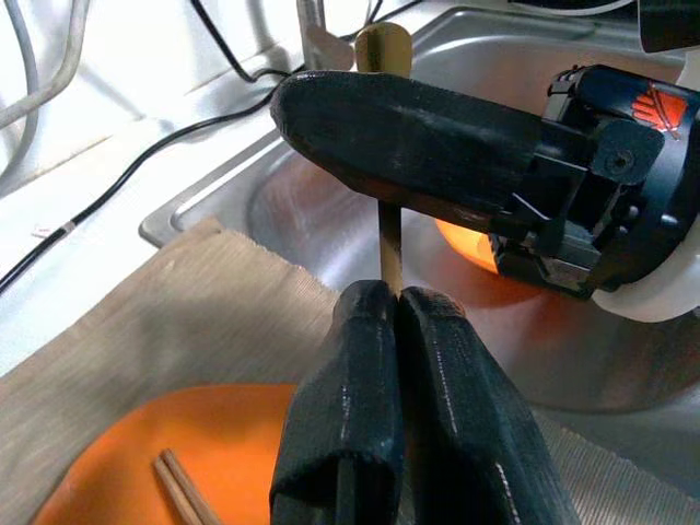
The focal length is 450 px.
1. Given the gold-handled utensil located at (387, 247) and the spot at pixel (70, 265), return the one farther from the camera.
The spot at pixel (70, 265)
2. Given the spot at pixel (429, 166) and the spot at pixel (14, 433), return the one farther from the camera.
The spot at pixel (14, 433)
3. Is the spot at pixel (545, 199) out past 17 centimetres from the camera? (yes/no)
No
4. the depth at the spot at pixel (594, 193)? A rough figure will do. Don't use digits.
Eleven centimetres
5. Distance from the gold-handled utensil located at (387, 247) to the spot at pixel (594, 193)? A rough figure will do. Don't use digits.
Five centimetres
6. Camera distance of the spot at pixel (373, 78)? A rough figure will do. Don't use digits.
Ten centimetres
